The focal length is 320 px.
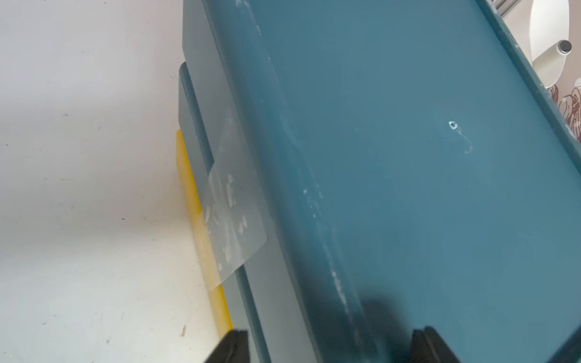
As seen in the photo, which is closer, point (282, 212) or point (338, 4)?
point (282, 212)

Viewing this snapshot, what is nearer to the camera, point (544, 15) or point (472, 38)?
point (472, 38)

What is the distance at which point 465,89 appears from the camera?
0.157 metres

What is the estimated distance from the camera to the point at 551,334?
0.119m

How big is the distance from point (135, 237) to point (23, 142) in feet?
0.392

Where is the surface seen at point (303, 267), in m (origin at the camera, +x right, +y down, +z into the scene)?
(0.004, 0.022, 0.089)

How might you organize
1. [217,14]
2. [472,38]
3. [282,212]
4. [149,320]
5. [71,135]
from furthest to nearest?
[71,135], [149,320], [472,38], [217,14], [282,212]

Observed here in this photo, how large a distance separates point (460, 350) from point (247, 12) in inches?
5.34

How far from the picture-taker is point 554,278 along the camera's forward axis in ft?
0.429

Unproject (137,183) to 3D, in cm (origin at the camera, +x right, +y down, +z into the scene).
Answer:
(-13.7, 0.1, 31.2)

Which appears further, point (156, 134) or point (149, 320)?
point (156, 134)

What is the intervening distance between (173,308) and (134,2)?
0.318 m

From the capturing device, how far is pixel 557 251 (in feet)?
0.449

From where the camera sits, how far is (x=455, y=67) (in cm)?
16.0

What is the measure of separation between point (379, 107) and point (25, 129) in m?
0.314

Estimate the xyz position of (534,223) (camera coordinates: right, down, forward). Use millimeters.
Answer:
(116, 19, 139)

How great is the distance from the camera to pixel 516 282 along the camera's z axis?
0.123 m

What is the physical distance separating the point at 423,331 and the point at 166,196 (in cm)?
27.5

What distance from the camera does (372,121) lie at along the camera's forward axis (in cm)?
12.8

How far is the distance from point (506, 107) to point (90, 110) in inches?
13.72

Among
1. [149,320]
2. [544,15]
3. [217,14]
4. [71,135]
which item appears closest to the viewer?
[217,14]

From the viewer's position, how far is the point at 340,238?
10.1cm

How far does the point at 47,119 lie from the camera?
0.311 m
